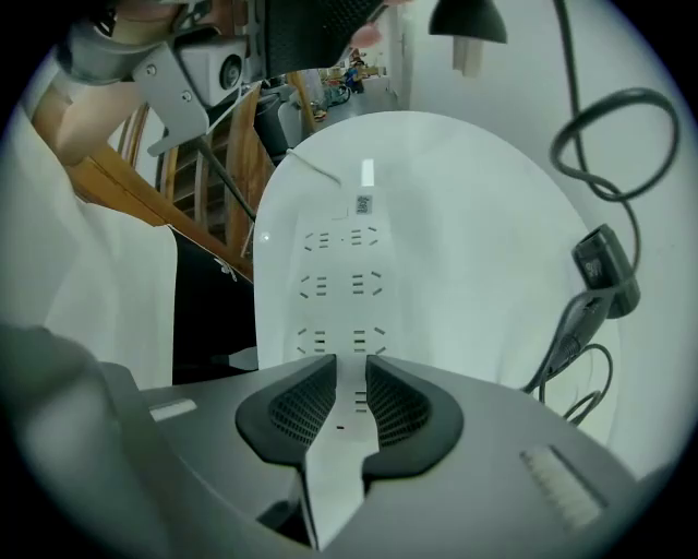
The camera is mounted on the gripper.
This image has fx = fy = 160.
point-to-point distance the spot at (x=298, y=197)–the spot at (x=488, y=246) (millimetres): 236
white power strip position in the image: (x=338, y=274)
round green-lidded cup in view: 0
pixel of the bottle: can't see any bottle
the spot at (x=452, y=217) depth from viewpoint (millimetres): 164
